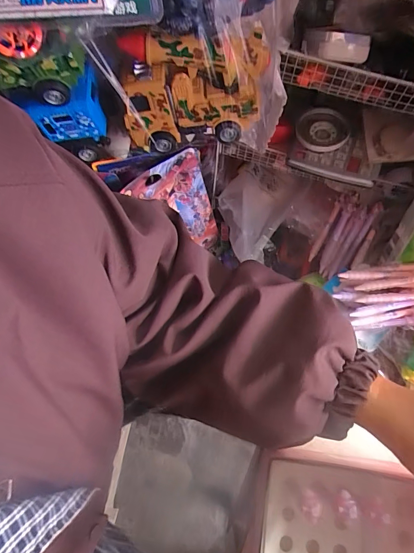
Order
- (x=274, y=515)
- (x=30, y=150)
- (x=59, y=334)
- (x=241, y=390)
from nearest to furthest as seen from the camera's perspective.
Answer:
(x=30, y=150) → (x=59, y=334) → (x=241, y=390) → (x=274, y=515)

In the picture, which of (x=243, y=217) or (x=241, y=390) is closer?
(x=241, y=390)

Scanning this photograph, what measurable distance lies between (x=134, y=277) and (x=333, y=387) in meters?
0.169

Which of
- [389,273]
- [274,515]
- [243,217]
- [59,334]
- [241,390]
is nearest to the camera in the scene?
[59,334]

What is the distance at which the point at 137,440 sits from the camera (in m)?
0.826

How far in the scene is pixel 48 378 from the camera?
0.840 feet

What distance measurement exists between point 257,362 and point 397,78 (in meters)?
0.384

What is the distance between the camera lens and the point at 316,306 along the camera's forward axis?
28.6 centimetres

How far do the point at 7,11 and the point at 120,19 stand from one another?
68 mm

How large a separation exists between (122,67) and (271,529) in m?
0.472

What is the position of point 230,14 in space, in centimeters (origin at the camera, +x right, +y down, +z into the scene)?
(1.9, -21.4, 29.4)

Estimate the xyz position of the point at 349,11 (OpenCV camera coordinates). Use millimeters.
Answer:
(167, -310, 413)

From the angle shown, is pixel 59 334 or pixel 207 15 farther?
pixel 207 15

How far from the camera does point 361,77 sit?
427 mm

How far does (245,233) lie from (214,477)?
0.529 metres

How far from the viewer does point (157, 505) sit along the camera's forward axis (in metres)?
0.754

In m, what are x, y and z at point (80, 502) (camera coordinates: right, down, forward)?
(-0.082, 0.147, 0.247)

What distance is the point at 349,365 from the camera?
0.272 metres

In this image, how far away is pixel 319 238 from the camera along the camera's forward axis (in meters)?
0.612

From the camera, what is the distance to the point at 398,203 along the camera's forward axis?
574mm

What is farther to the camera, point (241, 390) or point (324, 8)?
point (324, 8)

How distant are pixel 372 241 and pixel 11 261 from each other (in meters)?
0.557

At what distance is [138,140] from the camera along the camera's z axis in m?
0.419
